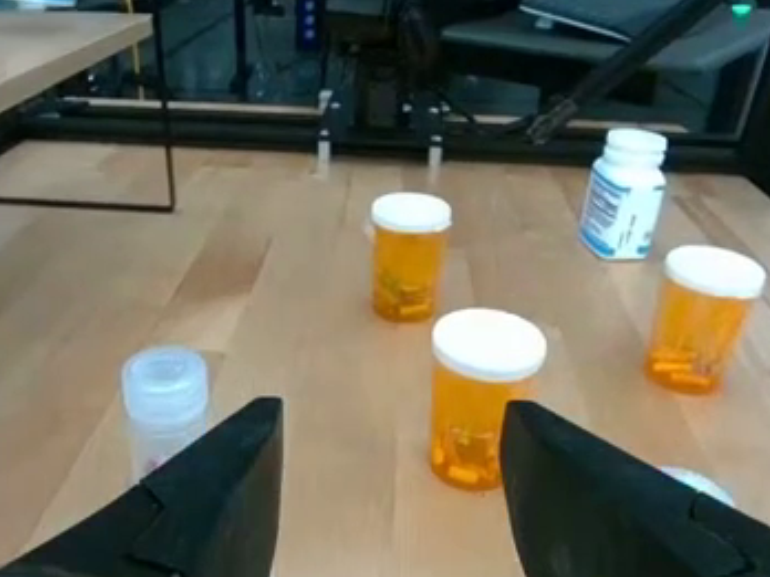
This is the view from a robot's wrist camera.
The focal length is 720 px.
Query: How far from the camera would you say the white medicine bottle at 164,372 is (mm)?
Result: The depth is 272 mm.
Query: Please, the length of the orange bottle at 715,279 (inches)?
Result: 3.0 in or so.
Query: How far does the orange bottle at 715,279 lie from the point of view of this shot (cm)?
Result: The depth is 34.4 cm.
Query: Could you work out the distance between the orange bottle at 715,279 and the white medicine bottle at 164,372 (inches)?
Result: I'd say 10.3 in.
